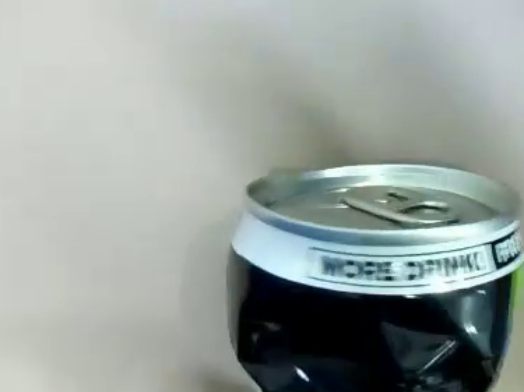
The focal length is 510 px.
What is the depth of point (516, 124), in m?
0.127
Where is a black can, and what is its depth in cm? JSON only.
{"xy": [376, 313], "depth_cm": 8.5}
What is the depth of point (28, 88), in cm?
12.6
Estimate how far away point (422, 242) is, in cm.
8.1
